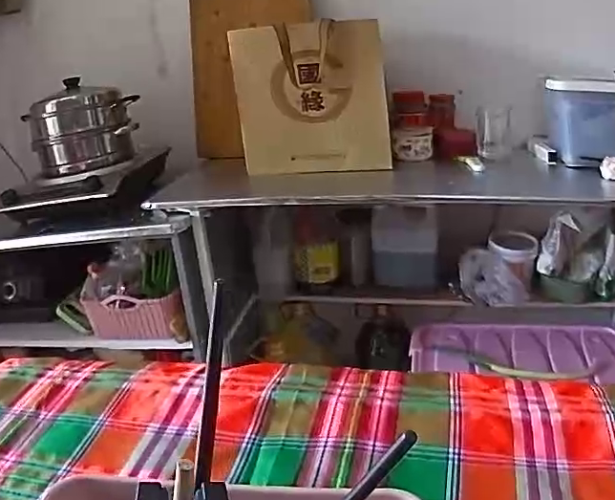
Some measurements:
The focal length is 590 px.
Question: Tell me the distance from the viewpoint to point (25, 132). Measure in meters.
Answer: ~1.57 m.

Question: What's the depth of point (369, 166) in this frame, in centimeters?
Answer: ~123 cm.

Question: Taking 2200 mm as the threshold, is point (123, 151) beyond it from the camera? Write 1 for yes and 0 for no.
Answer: 0

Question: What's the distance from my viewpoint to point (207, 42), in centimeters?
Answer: ~141 cm.

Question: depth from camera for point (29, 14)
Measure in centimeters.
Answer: ~146 cm.

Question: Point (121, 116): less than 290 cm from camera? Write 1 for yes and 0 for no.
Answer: 1

